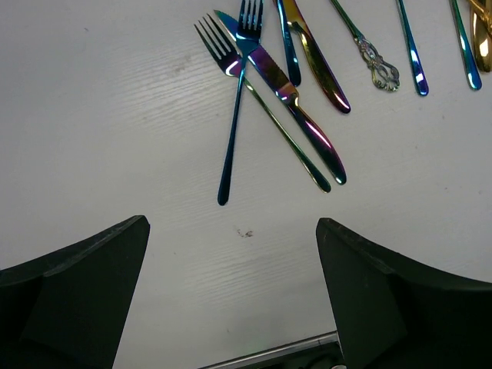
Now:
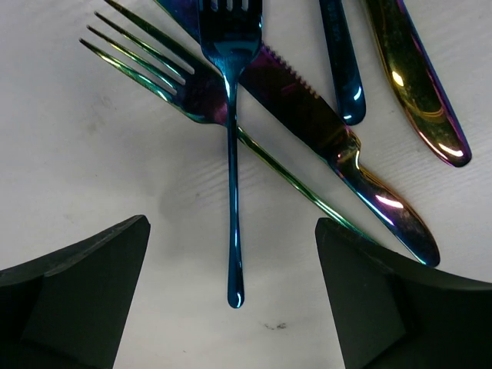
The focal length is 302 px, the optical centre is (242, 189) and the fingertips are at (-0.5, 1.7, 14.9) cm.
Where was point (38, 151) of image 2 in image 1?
[147, 78]
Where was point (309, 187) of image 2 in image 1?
[274, 114]
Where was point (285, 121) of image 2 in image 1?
[265, 78]
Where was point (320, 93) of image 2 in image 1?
[281, 68]
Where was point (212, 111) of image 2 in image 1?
[234, 70]
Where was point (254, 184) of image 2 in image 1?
[248, 111]
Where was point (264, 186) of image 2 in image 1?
[253, 113]
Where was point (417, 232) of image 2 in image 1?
[330, 153]
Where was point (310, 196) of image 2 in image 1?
[274, 120]
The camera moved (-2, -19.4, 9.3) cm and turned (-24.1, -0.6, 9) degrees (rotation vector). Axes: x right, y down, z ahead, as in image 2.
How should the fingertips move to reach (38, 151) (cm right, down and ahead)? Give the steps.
Same point in image 1: (147, 78)
Lens distortion: small
With the camera's turn undone = (147, 78) rotated by (24.1, 0.6, -9) degrees = (91, -80)
Shift in y = -80 - 151 = -231 px
Pixels from centre = -80 - 189 = -269 px
Depth = (focal length * move down - pixels from centre * move ahead) / shift = (302 * (-19.4) - (-269) * 9.3) / (-231) = (-5858.8 - (-2501.7)) / (-231) = -3357.1 / (-231) = 14.5 cm
Right of the camera ≈ -10.0 cm
Down from the camera ≈ -1.8 cm
From the fingertips = (right, down, depth) - fingertips = (-10.0, -1.8, 14.5) - (-0.5, 1.7, 14.9) = (-9.5, -3.5, -0.4) cm
Between the fingers? no
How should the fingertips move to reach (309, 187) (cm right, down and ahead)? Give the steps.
Same point in image 1: (274, 114)
Lens distortion: small
With the camera's turn undone = (274, 114) rotated by (24.1, 0.6, -9) degrees = (258, -53)
Shift in y = -53 - 187 = -240 px
Pixels from centre = -53 - 189 = -242 px
Depth = (focal length * move down - pixels from centre * move ahead) / shift = (302 * (-19.4) - (-242) * 9.3) / (-240) = (-5858.8 - (-2250.6)) / (-240) = -3608.2 / (-240) = 15.0 cm
Right of the camera = (x - centre x) * depth / focal length = (309 - 242) * 15.0 / 302 = 3.3 cm
Down from the camera = (y - centre y) * depth / focal length = (187 - 189) * 15.0 / 302 = -0.1 cm
From the fingertips = (right, down, depth) - fingertips = (3.3, -0.1, 15.0) - (-0.5, 1.7, 14.9) = (3.8, -1.8, 0.1) cm
Between the fingers? maybe
